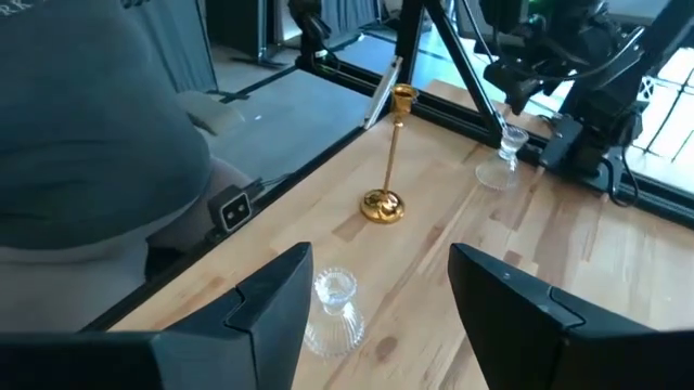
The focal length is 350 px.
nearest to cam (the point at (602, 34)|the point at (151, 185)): the point at (602, 34)
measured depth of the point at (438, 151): 64.8 cm
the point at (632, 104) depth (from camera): 49.8 cm
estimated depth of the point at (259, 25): 265.1 cm
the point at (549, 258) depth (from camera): 48.7 cm
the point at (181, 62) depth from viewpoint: 207.4 cm
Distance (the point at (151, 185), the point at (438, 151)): 50.0 cm
